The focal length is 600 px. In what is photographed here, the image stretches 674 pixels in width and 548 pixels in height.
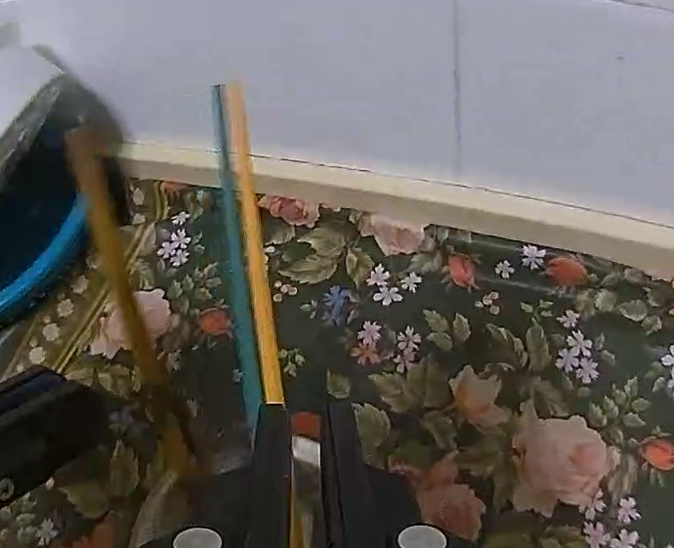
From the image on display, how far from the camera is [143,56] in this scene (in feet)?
1.126

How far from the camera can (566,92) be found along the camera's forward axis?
0.885 ft

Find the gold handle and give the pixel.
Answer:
[116, 274]

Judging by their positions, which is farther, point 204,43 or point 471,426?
point 204,43

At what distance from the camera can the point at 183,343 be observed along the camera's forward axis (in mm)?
350

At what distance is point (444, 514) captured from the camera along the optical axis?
10.64 inches

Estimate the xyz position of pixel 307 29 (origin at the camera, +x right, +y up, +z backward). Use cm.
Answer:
(-1.4, 12.6, -29.3)

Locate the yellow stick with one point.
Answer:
(258,266)

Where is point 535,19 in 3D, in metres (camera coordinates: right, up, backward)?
(0.092, 0.115, -0.246)

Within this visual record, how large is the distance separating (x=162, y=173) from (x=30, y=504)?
239 millimetres

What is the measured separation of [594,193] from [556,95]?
0.067 meters

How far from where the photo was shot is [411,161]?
1.123ft

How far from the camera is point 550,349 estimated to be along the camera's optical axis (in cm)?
31.5

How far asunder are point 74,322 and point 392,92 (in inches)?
9.61

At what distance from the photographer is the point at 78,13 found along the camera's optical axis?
328 mm

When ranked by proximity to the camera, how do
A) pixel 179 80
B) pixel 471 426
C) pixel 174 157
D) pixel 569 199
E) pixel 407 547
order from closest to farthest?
pixel 407 547 → pixel 471 426 → pixel 569 199 → pixel 179 80 → pixel 174 157

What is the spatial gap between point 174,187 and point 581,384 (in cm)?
29.2

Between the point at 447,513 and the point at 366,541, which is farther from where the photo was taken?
the point at 447,513

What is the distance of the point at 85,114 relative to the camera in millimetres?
407
